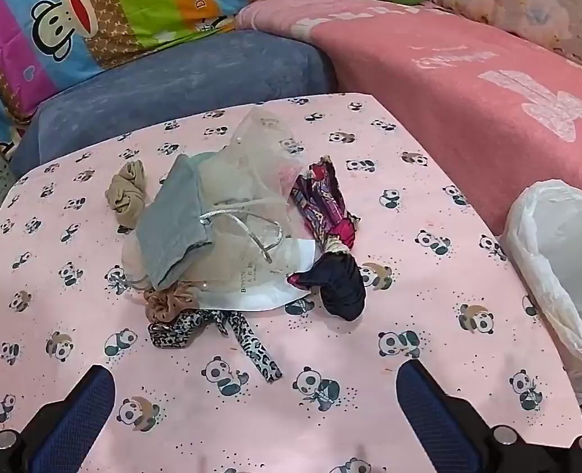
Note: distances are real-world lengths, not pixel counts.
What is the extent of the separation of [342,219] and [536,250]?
20.3cm

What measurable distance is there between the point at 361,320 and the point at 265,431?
117 millimetres

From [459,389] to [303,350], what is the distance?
131 millimetres

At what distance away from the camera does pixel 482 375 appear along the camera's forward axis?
0.231 meters

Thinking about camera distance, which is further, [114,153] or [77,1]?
[77,1]

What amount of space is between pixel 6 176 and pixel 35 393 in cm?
73.2

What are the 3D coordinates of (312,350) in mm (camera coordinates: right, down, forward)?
(18, 89, 260)

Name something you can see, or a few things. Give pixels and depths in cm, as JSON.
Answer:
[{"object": "sheer gauze bag", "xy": [245, 168], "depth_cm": 30.7}, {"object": "pink blanket", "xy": [504, 84], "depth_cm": 50.8}, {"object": "tan ruffled scrunchie", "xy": [167, 303], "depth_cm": 27.0}, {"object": "leopard-print strip", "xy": [245, 348], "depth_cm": 25.9}, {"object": "white paper label", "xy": [251, 292], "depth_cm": 27.7}, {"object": "dark navy scrap", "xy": [339, 286], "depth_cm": 24.2}]

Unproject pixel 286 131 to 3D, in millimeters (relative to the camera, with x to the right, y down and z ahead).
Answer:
(-5, -150, 479)

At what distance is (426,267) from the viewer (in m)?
0.306

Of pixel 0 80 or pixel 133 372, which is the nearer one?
pixel 133 372

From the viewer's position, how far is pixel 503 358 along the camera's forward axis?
0.782 feet

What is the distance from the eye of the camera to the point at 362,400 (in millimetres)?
230

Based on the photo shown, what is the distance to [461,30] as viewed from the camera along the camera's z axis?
0.779 metres

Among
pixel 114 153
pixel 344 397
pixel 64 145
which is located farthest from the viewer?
pixel 64 145

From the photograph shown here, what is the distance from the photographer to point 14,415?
0.213 m

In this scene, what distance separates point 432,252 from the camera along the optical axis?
318 millimetres

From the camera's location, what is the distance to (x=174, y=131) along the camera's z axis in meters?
0.510
